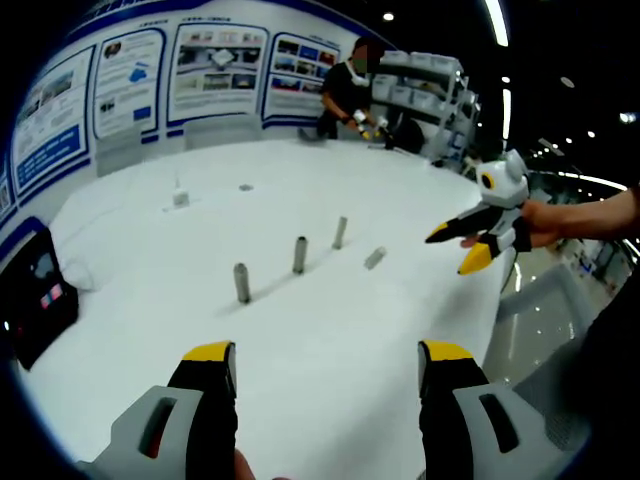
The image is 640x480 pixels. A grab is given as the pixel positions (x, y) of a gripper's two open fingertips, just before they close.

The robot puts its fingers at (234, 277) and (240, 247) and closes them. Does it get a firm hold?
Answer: No

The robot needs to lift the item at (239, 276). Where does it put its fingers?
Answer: [[231, 286], [252, 290]]

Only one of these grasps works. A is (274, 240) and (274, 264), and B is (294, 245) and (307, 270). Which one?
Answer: B

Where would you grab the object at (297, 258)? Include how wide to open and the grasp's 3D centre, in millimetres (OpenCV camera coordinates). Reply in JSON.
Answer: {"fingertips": [[288, 247], [312, 267]], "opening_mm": 49, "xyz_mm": [-31, 16, 284]}

